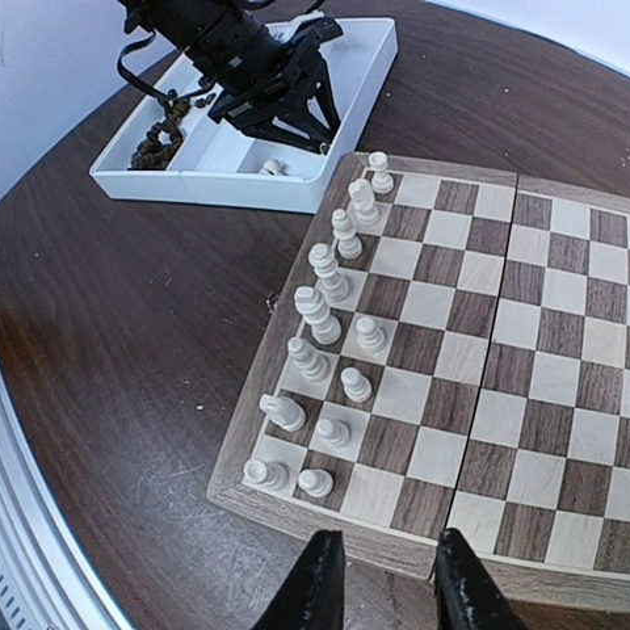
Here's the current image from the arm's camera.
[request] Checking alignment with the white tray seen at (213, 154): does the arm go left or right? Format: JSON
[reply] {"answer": "left"}
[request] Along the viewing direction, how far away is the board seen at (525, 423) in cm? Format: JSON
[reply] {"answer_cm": 24.1}
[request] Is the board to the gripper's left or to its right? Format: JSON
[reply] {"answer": "right"}
